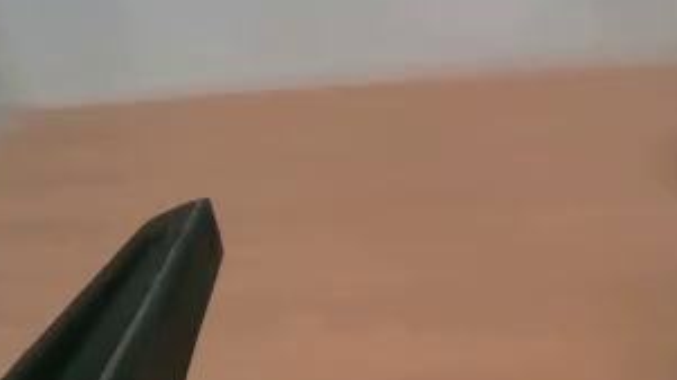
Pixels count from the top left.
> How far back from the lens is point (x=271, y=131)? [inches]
Close to 29.8 inches.
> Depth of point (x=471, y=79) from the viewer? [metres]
Maybe 0.805 metres.
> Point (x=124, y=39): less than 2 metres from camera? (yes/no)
Yes.
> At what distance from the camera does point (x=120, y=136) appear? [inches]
About 31.8 inches from the camera.
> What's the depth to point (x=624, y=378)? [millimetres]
I'd say 390 millimetres.
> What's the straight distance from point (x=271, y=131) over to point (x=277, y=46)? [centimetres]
21.0 centimetres or so.
